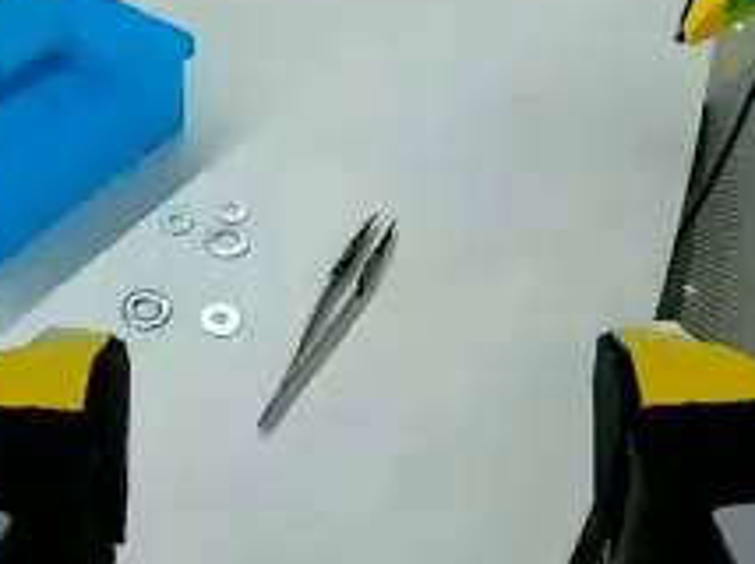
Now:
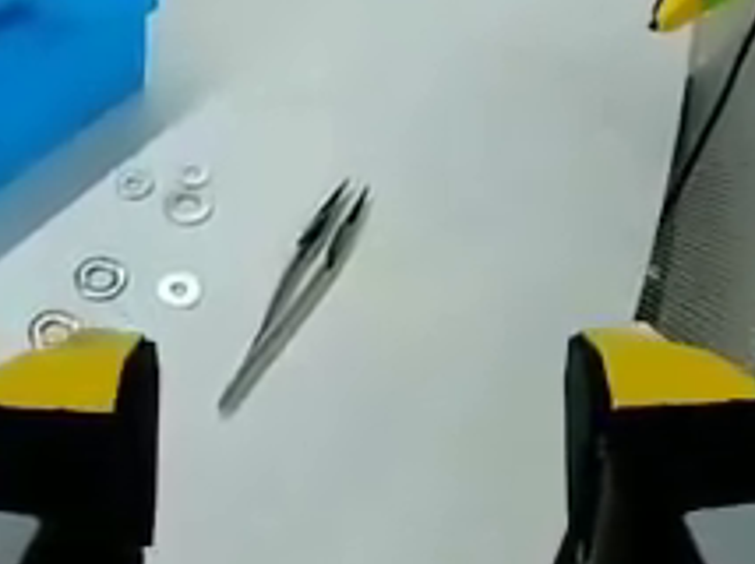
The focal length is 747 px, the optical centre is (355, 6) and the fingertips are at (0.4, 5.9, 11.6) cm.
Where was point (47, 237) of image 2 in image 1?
[95, 272]
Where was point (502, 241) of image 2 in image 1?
[523, 268]
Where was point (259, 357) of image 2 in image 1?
[294, 380]
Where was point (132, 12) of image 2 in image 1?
[169, 58]
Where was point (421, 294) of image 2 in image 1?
[447, 321]
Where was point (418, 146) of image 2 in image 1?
[439, 178]
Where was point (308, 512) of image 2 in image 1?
[338, 525]
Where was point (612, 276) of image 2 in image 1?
[626, 303]
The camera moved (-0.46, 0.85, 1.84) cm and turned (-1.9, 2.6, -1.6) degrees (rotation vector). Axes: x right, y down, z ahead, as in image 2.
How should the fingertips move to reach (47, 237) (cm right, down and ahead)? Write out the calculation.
In image 1: (95, 272)
Lens distortion: too large to triangulate
Depth by eye ~ 26.3 cm
Right of the camera ~ -12.0 cm
Down from the camera ~ 9.0 cm
Offset = (right, down, depth) - fingertips = (-12.0, 9.0, 26.3) - (0.4, 5.9, 11.6) = (-12.4, 3.1, 14.7) cm
Between the fingers? no
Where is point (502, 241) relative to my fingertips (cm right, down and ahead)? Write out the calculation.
In image 1: (523, 268)
Lens distortion: too large to triangulate
Depth by eye ~ 29.9 cm
Right of the camera ~ 6.2 cm
Down from the camera ~ 9.9 cm
Offset = (right, down, depth) - fingertips = (6.2, 9.9, 29.9) - (0.4, 5.9, 11.6) = (5.8, 4.0, 18.3) cm
Between the fingers? no
